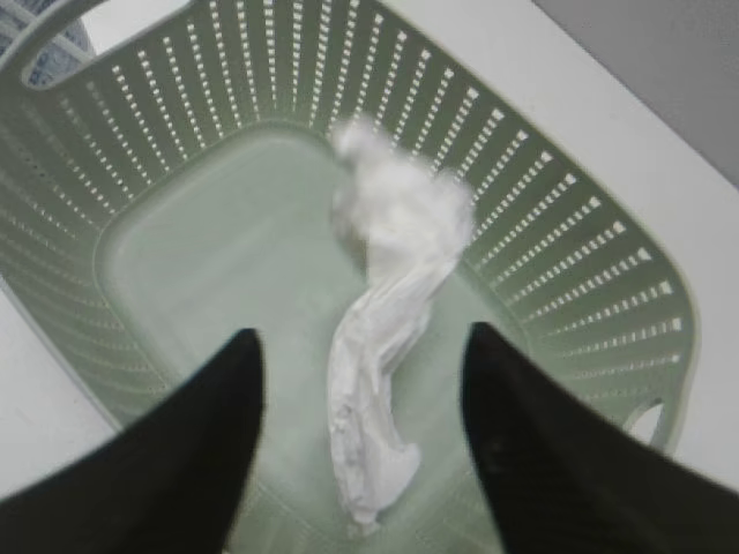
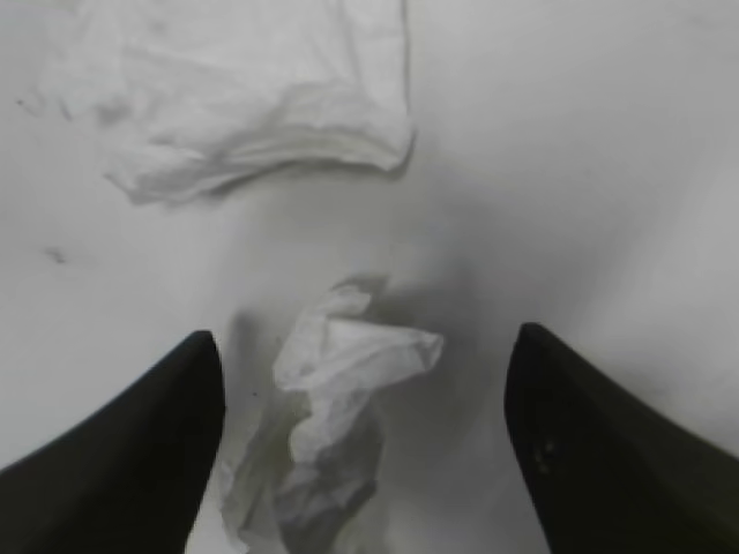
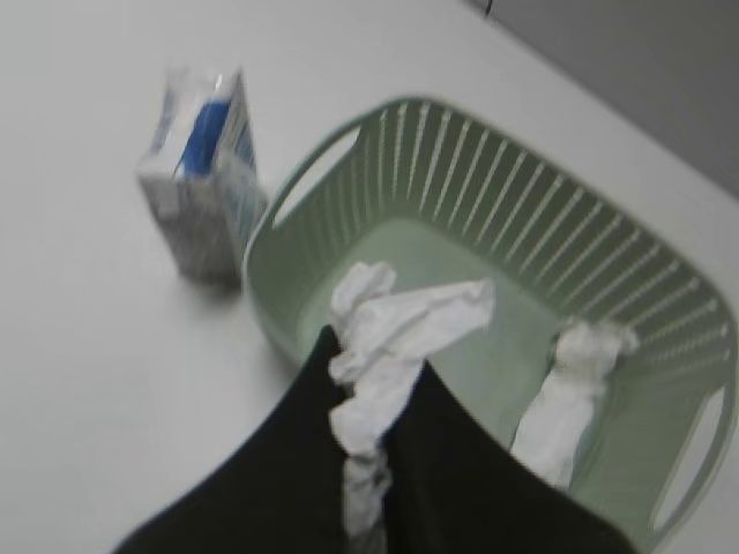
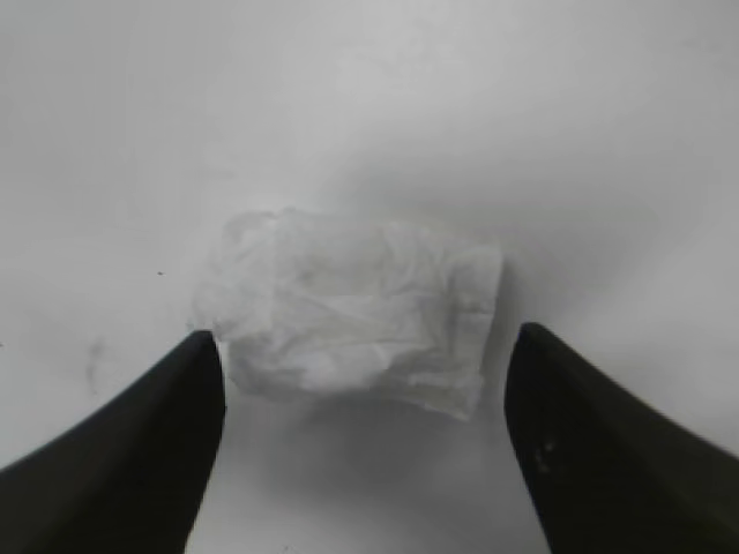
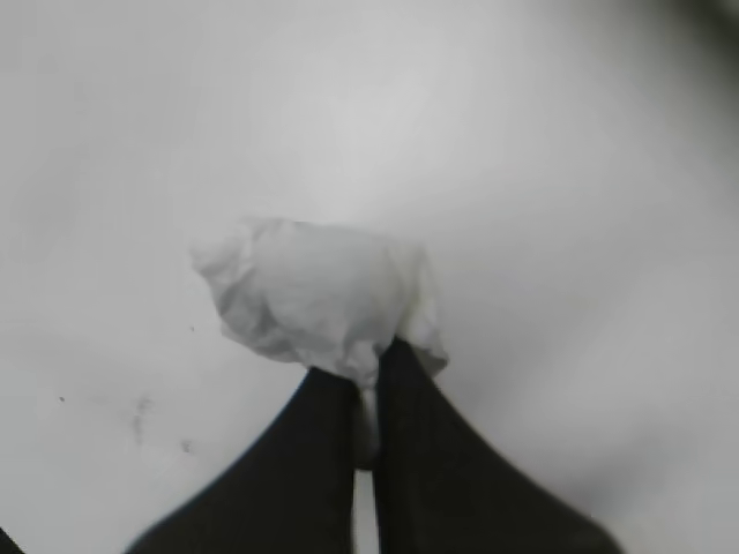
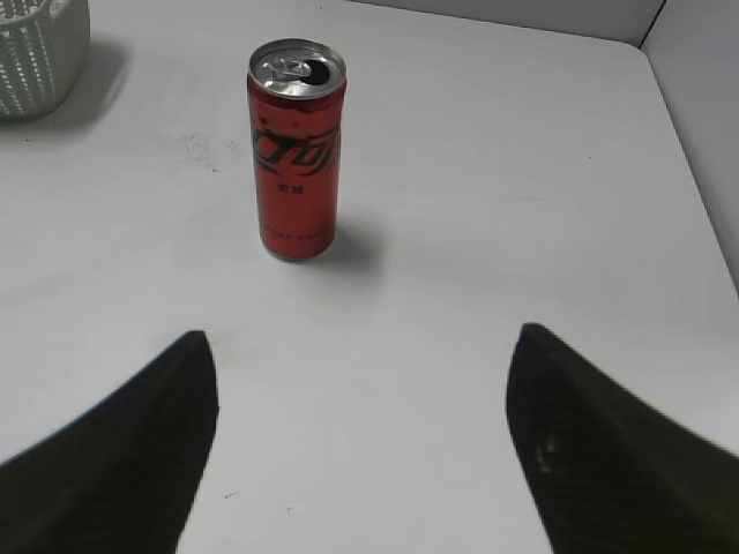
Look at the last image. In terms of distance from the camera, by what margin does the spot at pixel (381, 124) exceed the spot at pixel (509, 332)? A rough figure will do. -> 129 millimetres
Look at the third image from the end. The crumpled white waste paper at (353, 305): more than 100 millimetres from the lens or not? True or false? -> True
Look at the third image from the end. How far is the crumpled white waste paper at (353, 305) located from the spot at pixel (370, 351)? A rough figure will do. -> 11 millimetres
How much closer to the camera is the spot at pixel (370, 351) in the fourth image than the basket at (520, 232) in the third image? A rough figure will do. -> 199 millimetres
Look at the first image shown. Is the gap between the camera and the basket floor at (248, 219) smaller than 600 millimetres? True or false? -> True
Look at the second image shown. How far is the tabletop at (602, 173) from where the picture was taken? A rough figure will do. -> 121 millimetres
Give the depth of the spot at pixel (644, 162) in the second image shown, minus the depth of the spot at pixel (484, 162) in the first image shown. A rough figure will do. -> -97 millimetres
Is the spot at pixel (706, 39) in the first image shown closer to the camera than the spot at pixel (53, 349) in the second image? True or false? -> False
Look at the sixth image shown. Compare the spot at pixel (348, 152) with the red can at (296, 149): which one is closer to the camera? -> The red can at (296, 149)
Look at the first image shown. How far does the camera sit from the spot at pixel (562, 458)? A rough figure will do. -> 73 millimetres
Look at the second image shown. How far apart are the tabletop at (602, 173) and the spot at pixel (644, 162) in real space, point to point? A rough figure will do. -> 9 millimetres
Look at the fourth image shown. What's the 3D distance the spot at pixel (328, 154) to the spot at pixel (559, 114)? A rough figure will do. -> 56 millimetres
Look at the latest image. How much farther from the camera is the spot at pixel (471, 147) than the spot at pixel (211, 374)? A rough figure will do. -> 378 millimetres
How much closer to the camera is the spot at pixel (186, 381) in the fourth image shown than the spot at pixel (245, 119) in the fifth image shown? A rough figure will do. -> 79 millimetres
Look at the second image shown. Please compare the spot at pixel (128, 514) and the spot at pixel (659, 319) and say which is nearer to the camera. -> The spot at pixel (128, 514)
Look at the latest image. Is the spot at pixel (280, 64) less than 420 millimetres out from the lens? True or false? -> True
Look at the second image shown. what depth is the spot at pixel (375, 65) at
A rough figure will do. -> 110 millimetres
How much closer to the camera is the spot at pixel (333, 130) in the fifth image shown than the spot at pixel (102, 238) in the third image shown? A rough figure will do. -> 174 millimetres
